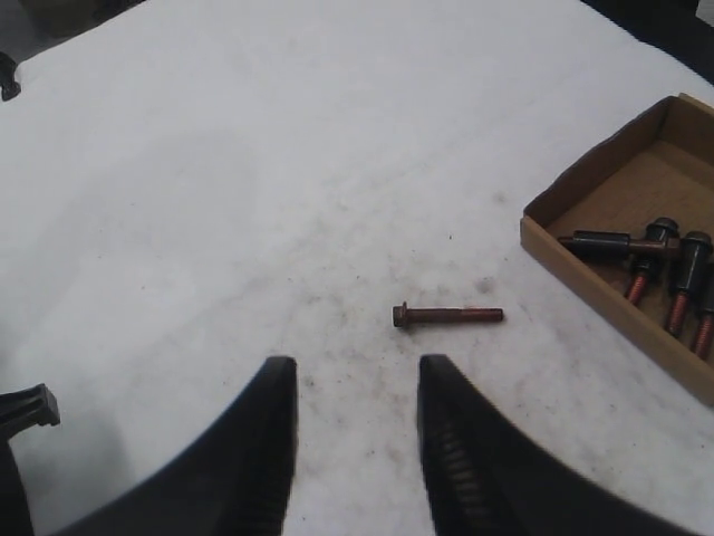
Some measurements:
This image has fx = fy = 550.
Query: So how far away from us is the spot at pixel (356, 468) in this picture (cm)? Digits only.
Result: 34.3
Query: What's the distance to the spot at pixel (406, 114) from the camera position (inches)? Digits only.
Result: 18.9
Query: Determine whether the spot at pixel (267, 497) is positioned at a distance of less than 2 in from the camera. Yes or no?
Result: no
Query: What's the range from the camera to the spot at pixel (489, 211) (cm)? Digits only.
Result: 41.4
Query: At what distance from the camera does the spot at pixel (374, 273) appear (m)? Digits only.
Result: 0.408
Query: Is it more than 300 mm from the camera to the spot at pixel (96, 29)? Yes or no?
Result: yes
